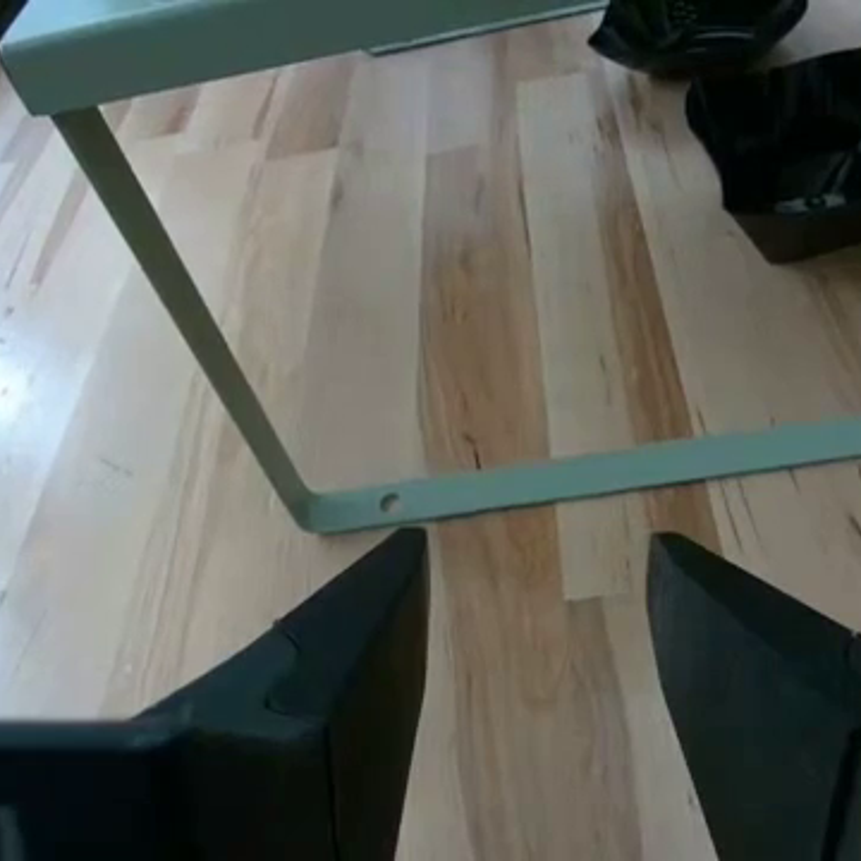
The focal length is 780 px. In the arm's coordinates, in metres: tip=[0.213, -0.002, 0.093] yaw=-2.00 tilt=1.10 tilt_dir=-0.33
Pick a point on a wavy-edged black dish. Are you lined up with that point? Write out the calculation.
Wavy-edged black dish: pixel (850, 147)
Spot straight below the gripper: (606, 803)
Gap right in the image ~ 0.120 m
Gap up in the image ~ 0.225 m
Image right, in the arm's axes = (cos(yaw), sin(yaw)) = (cos(-2.00), sin(-2.00)) = (-0.416, -0.909)
Image up, in the arm's axes = (-sin(yaw), cos(yaw)) = (0.909, -0.416)
Move = gap right * image right + gap up * image up = 0.120 * (-0.416, -0.909) + 0.225 * (0.909, -0.416) = (0.155, -0.203) m
Goal = tip + move = (0.213, -0.002) + (0.155, -0.203) = (0.368, -0.205) m
Distance to move = sqrt(0.155**2 + (-0.203)**2) = 0.255 m
Lined up (within 0.02 m)? 0.255 >= 0.02, so no
